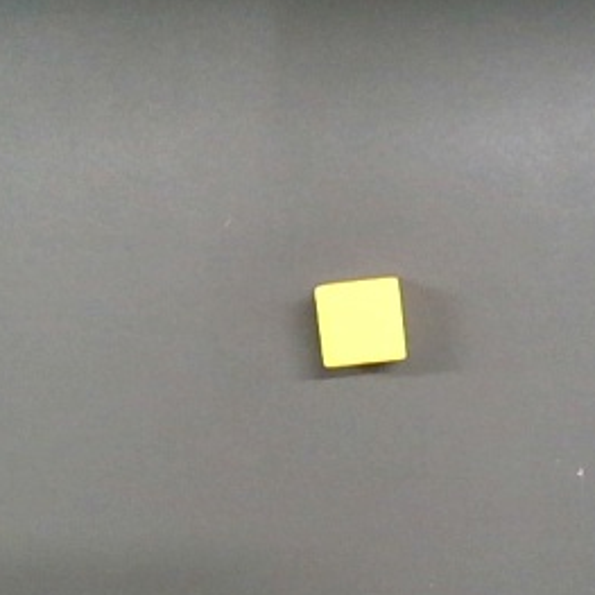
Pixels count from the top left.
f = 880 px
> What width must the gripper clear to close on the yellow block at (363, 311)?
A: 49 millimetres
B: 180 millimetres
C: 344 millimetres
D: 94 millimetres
A: 49 millimetres
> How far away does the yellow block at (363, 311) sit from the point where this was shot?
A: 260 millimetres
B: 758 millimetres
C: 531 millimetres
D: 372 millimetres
C: 531 millimetres
